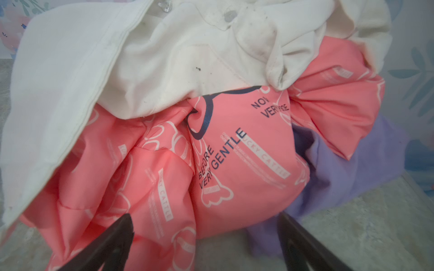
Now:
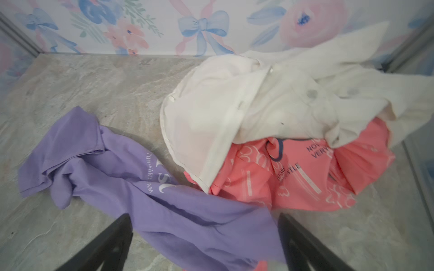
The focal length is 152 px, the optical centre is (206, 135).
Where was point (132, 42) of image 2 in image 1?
hidden
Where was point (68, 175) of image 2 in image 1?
out of view
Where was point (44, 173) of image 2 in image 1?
out of view
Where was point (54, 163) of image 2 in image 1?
out of view
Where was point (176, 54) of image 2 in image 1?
hidden
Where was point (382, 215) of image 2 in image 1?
[375, 230]
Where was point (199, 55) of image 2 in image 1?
hidden
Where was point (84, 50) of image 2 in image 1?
out of view
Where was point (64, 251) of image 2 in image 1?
out of view
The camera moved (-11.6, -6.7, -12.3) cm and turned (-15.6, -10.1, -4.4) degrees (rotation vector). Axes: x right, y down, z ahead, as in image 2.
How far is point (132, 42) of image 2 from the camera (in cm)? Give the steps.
In image 1: hidden, so can't triangulate
Estimated depth ≈ 50.9 cm
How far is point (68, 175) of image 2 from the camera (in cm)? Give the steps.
In image 1: out of view, so can't triangulate
Estimated depth ≈ 29.7 cm
